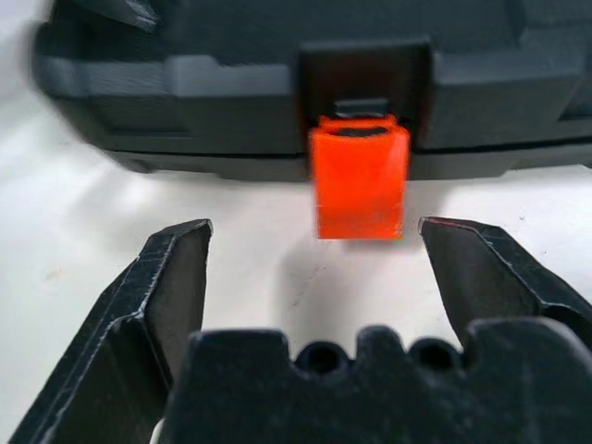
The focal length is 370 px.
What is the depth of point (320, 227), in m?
0.12
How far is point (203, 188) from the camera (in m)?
0.16
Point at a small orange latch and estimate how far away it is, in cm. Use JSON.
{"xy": [358, 156], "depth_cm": 10.4}
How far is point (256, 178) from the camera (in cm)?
14.6
